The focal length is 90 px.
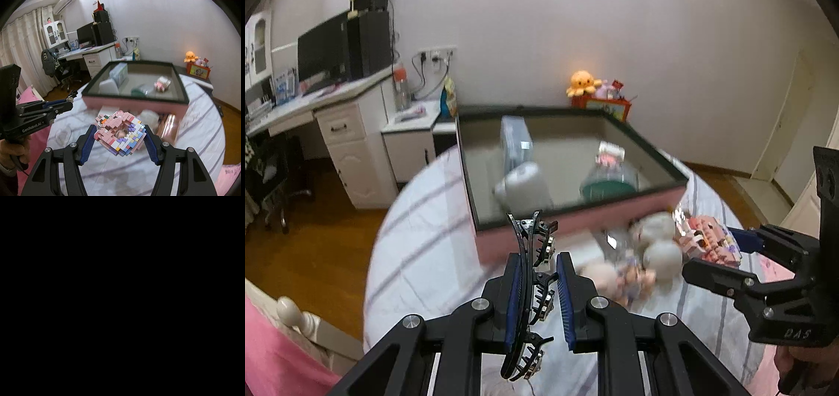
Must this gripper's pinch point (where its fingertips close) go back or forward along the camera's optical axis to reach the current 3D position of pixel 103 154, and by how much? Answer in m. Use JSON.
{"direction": "forward", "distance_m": 0.040}

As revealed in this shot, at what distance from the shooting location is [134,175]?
0.129 meters

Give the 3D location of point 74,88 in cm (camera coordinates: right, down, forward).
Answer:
(-93.0, -31.7, 180.6)

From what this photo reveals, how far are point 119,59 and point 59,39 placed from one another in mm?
1753

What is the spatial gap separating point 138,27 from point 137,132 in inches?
56.99

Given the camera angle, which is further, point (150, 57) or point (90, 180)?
point (150, 57)

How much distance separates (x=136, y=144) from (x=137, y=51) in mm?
1354

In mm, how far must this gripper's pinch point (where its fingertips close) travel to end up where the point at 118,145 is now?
43

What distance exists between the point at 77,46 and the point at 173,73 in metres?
2.204

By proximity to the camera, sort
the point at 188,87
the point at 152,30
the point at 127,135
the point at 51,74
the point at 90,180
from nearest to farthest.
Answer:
the point at 127,135 < the point at 90,180 < the point at 188,87 < the point at 152,30 < the point at 51,74

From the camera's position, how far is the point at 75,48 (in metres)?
1.756

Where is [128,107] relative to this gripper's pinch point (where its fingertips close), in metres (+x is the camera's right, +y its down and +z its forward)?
(0.022, -0.028, 0.093)

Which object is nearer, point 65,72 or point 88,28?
point 88,28

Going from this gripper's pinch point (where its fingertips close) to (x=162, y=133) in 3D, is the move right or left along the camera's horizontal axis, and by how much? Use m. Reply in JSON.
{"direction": "right", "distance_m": 0.079}

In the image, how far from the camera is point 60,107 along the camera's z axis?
0.467 ft

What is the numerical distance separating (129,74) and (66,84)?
7.042 feet

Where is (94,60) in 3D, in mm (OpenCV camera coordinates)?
(-329, -582, 1138)

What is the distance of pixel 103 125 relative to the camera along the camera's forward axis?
0.102 m

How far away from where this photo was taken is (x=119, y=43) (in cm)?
129.5

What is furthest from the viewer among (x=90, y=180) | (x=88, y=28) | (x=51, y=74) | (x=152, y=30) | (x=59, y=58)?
(x=59, y=58)

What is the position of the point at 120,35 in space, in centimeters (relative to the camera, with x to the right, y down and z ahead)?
(2.4, -109.3, 119.4)

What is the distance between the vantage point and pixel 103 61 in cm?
116.8

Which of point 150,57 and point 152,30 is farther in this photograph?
point 150,57

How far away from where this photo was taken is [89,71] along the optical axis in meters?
1.344

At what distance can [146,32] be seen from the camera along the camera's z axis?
0.979m

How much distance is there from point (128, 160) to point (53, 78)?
263.2 cm

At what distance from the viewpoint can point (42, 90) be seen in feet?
5.833
